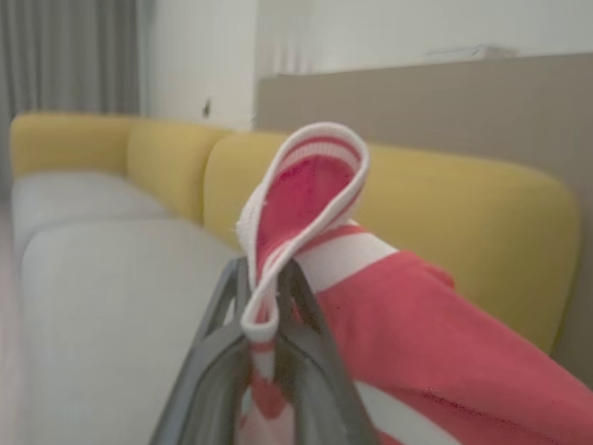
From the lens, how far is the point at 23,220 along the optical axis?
4.909ft

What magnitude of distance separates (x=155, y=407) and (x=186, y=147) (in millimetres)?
1304

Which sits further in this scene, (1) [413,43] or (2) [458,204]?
(1) [413,43]

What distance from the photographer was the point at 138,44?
3.338 m

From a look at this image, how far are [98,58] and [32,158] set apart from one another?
1.280 metres

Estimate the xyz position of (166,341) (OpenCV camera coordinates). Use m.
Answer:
(-0.218, 0.199, 0.688)

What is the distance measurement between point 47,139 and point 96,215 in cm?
122.2

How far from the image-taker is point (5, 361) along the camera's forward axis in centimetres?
115.4

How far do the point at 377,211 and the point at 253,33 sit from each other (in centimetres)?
129.2

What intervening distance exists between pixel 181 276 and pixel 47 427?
1.474 feet

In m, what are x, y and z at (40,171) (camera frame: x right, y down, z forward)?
(-1.479, -0.298, 2.331)

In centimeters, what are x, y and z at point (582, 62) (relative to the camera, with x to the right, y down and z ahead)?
(54.1, -30.3, 84.2)

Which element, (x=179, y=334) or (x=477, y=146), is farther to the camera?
(x=477, y=146)

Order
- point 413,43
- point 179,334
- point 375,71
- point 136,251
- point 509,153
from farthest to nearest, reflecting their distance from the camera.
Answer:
point 413,43, point 375,71, point 136,251, point 509,153, point 179,334

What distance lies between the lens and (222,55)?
2075 mm

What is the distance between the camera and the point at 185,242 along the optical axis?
4.070 ft

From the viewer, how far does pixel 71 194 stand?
5.637 feet

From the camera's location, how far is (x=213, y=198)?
1513 millimetres

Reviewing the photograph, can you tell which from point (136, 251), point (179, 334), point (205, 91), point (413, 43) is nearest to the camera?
point (179, 334)

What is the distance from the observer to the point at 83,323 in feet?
2.433

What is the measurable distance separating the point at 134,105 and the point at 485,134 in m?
3.094

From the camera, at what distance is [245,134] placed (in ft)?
4.916

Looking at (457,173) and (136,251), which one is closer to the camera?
(457,173)
